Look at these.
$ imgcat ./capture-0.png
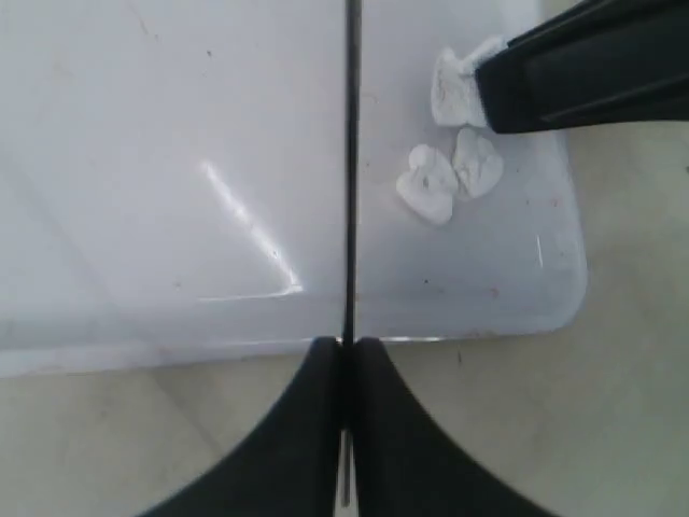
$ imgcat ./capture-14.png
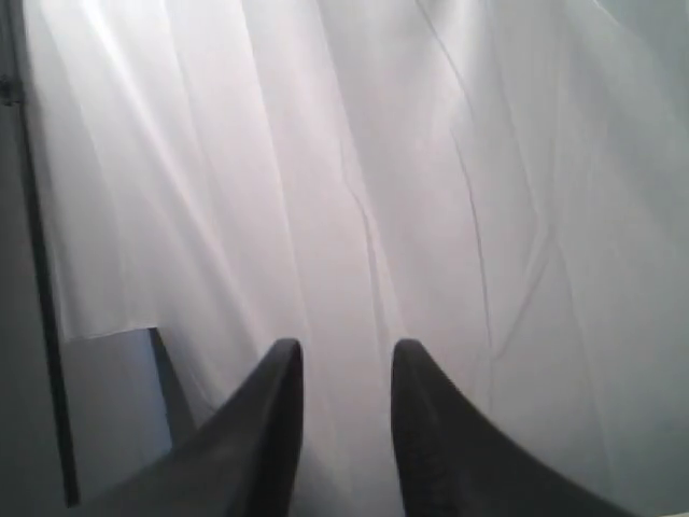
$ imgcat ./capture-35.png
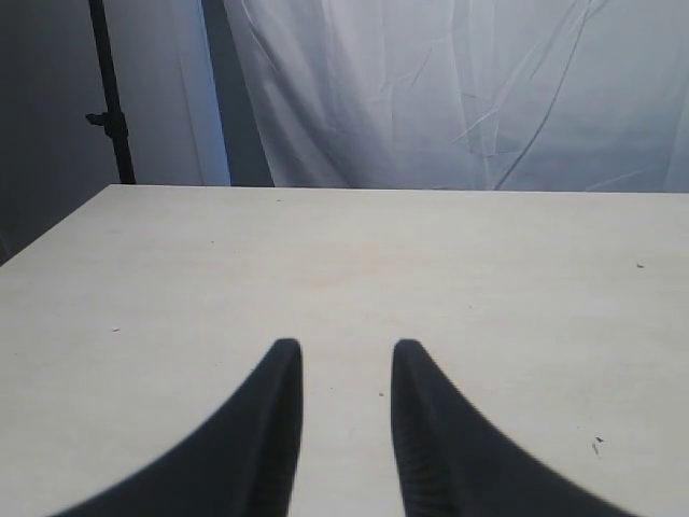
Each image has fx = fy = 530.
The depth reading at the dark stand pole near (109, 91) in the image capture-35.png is 27 inches.
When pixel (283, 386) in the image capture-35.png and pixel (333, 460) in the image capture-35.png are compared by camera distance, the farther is pixel (333, 460) in the image capture-35.png.
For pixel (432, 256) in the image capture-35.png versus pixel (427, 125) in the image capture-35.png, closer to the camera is pixel (432, 256) in the image capture-35.png.
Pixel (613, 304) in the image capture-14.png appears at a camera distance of 29 inches.
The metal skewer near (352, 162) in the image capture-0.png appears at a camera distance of 8 inches.
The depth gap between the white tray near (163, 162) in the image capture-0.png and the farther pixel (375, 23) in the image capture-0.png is 2 inches.
